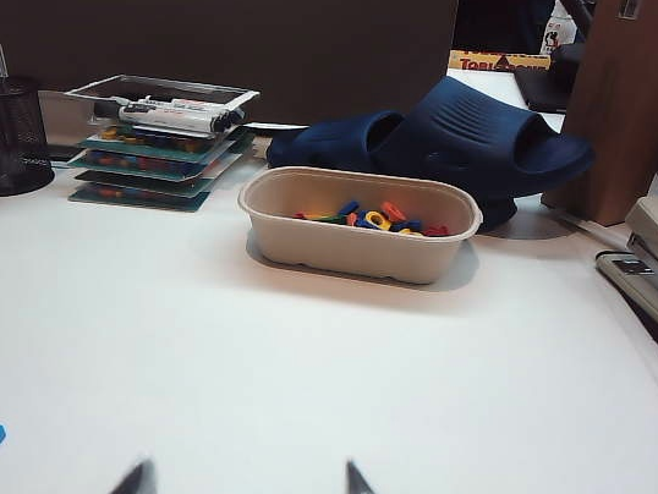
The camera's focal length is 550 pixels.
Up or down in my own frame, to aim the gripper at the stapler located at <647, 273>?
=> down
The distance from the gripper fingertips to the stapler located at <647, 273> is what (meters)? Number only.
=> 0.435
